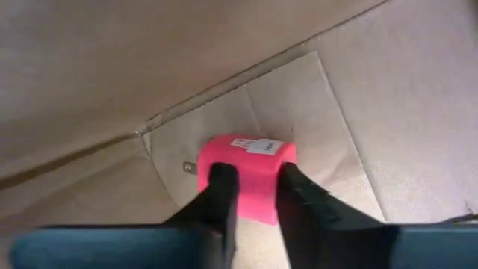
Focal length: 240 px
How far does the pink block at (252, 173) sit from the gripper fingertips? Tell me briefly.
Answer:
The pink block at (252, 173) sits 0.005 m from the gripper's fingertips.
